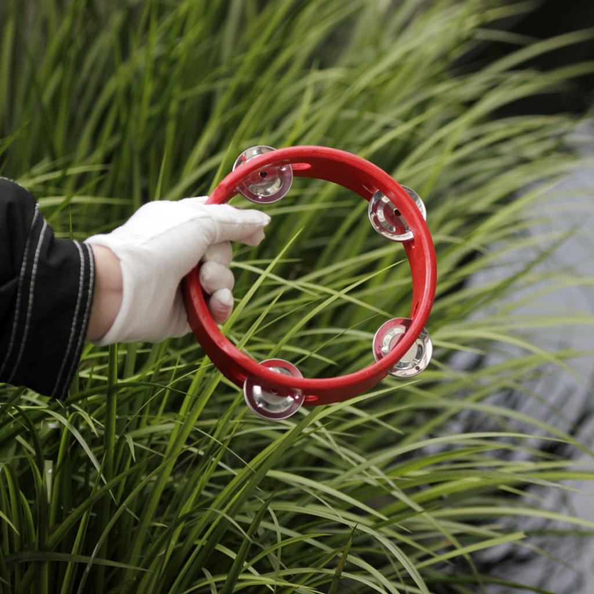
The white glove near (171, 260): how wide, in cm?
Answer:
10.0 centimetres
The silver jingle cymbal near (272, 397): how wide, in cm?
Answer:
4.6 centimetres
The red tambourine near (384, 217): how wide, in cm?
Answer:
20.6 centimetres
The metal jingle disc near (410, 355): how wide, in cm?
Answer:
4.8 centimetres
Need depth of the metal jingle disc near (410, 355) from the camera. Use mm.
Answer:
840 millimetres
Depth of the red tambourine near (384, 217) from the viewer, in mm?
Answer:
882 millimetres
